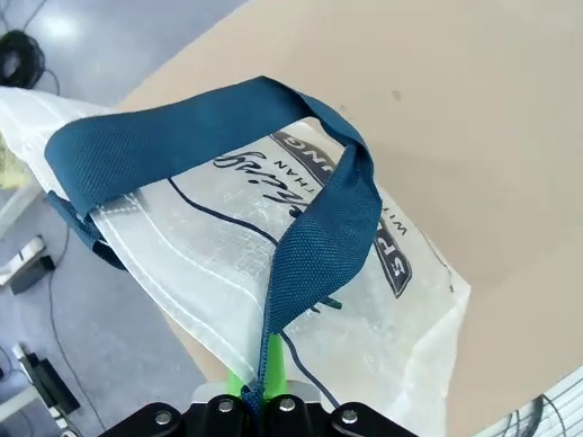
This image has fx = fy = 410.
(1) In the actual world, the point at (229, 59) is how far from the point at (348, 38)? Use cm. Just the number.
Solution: 13.7
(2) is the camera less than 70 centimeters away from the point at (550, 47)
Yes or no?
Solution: yes
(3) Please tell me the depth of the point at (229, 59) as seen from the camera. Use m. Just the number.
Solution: 0.441
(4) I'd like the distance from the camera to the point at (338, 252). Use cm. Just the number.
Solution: 17.1
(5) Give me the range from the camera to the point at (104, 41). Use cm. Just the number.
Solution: 125.1
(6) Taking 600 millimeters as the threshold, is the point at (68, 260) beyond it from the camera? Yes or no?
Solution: yes
